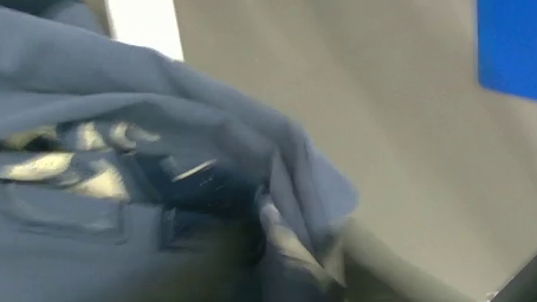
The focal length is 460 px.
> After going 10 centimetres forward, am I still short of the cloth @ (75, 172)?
nope
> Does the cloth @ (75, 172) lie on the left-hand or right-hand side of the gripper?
left
